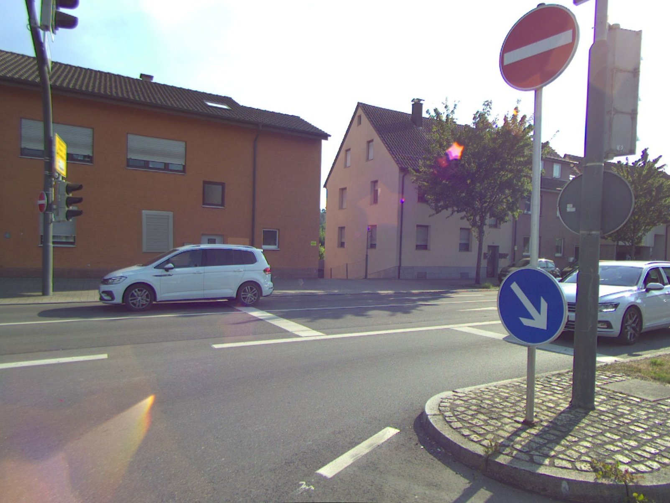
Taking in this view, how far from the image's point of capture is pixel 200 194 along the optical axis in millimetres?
18375

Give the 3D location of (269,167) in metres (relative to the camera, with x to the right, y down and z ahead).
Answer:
(-3.14, -3.90, 19.84)

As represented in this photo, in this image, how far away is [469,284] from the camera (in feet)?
67.2

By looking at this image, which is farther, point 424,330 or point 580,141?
point 424,330

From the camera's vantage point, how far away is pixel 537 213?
2891 centimetres

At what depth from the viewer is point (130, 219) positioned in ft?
55.5

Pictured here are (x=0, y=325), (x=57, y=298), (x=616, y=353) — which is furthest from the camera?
(x=57, y=298)

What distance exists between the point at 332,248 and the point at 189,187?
44.9ft

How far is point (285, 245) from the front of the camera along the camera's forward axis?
66.9ft

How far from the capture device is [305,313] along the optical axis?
33.6 ft

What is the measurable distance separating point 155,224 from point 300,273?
7117mm

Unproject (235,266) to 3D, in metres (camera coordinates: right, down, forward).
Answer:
(-2.74, 0.41, 11.25)

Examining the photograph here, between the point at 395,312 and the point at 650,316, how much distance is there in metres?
5.25

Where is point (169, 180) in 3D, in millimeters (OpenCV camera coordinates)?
(-7090, -2907, 17581)

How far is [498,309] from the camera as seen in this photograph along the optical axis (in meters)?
3.54

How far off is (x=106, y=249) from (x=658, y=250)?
42019 millimetres

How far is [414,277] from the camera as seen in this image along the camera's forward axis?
23.6 m

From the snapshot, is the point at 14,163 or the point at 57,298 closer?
the point at 57,298

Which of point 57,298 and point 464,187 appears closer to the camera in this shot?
point 57,298

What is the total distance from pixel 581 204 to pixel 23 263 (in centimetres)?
1794

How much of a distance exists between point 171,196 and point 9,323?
34.2 feet

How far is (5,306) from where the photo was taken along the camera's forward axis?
10.2 m

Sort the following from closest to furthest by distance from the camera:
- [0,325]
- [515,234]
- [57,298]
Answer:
[0,325], [57,298], [515,234]
